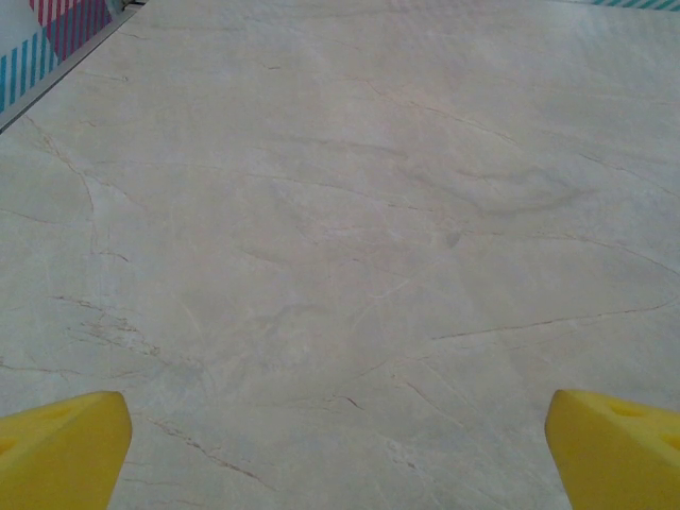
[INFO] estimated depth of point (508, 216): 202 millimeters
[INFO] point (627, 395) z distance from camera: 149 millimeters
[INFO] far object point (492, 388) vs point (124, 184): Point (124, 184)
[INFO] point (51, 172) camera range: 217 millimeters
